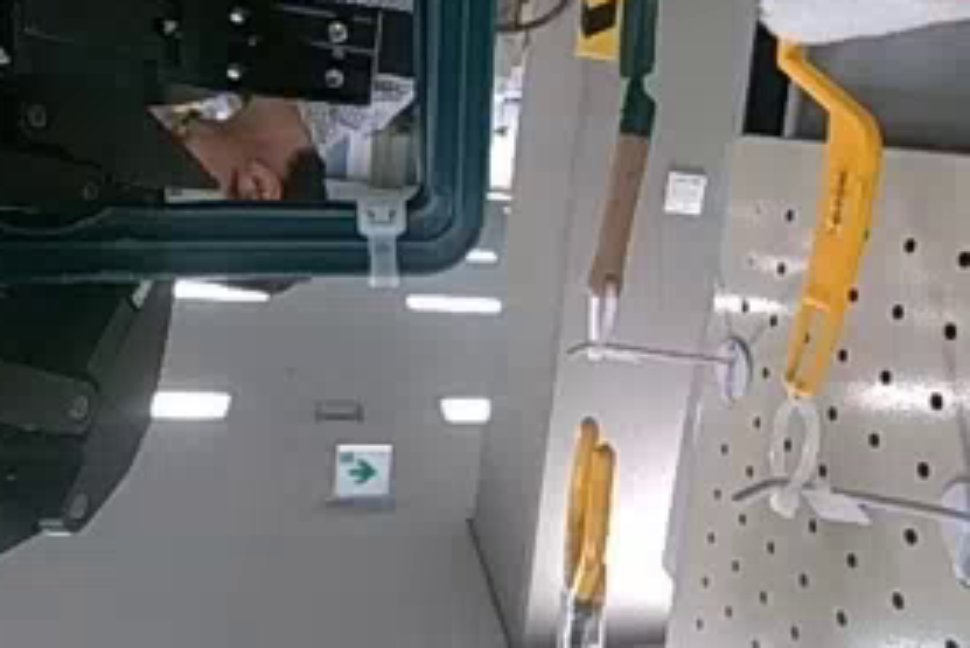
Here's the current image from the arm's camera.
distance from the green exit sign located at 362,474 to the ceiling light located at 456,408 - 58.4 centimetres
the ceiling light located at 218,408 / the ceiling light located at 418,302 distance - 115.7 centimetres
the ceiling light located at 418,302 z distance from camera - 427.1 centimetres
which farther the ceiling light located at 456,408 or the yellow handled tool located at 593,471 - the ceiling light
